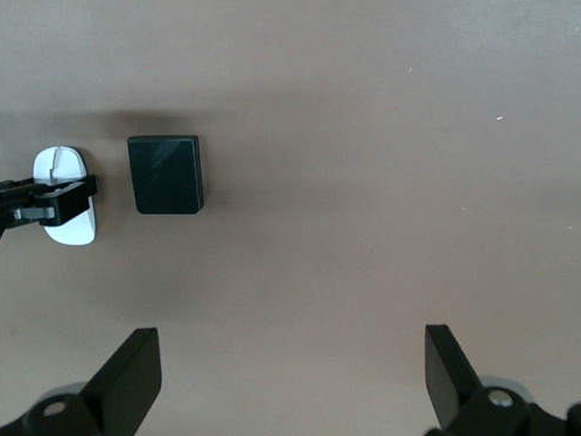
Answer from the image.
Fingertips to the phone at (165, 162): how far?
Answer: It measures 34.5 centimetres.
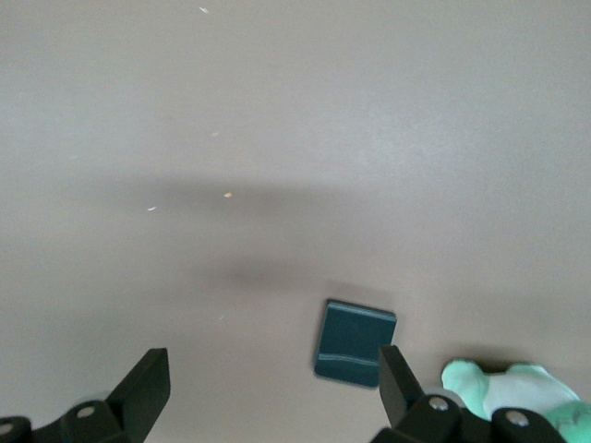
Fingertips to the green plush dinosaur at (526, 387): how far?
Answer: It measures 25.9 centimetres.
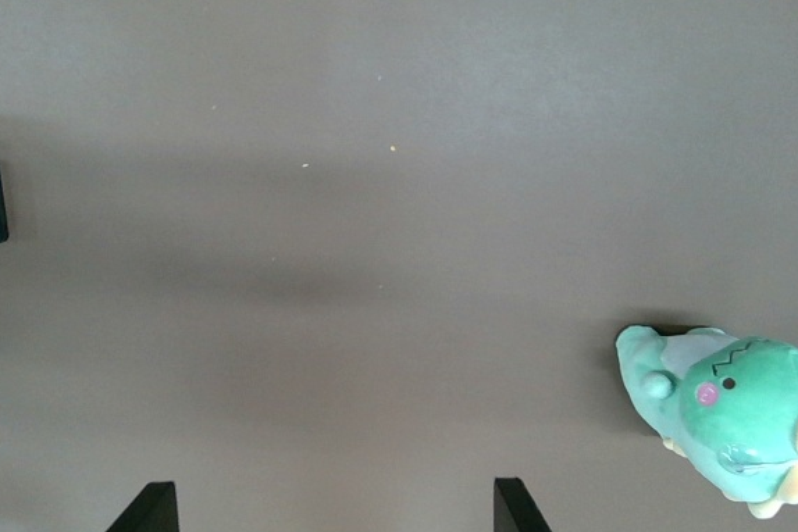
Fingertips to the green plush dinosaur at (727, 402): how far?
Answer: It measures 34.4 centimetres.
